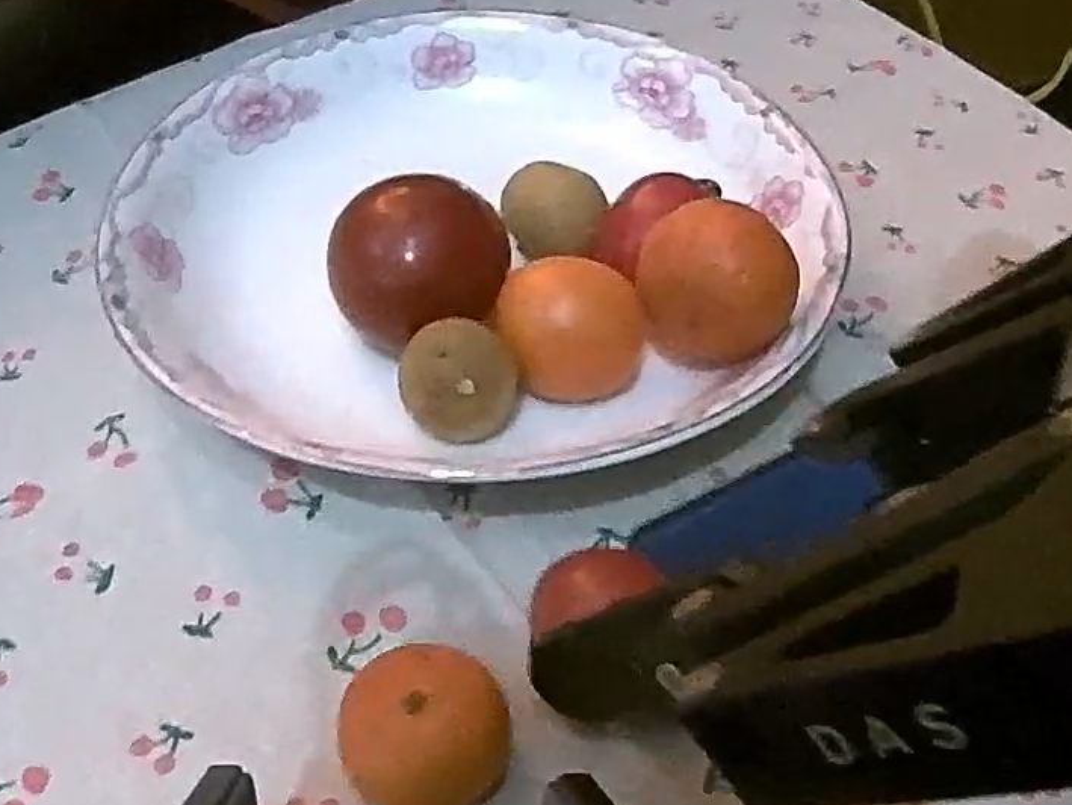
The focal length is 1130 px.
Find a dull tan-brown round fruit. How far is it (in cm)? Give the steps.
Position in the image: (460, 382)
Opposite edges: (398, 380), (519, 380)
Apparent span = 519 - 398 = 121 px
Real span: about 2.6 cm
Distance from the camera = focal length * real span / apparent span = 1130 * 2.6 / 121 = 24.3 cm
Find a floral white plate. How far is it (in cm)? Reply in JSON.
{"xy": [216, 218], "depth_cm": 28.8}
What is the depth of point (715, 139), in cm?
28.9
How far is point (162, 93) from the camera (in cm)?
35.7
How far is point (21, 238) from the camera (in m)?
0.32
